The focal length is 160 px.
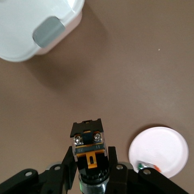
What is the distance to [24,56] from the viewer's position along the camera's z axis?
0.339m

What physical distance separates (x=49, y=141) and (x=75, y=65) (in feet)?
0.879

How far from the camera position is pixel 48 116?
1.688 ft

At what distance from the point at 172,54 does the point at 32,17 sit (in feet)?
1.254

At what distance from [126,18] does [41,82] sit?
322mm

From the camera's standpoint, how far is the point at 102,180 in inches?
5.35

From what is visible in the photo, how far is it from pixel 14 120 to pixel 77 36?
0.343 meters

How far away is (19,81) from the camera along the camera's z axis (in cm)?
50.3

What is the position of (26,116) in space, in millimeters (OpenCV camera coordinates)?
(-231, 63, 519)

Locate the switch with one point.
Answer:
(88, 142)

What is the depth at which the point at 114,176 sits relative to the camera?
0.334ft

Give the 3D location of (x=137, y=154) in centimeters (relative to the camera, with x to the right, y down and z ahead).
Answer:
(13.3, 19.1, 51.1)

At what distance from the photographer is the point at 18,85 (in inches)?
19.89

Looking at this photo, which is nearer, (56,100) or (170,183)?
(170,183)

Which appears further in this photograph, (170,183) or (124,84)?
(124,84)

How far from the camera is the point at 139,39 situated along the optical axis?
45.8 cm

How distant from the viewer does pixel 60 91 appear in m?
0.499

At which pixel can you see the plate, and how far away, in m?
[162, 145], 0.500 m
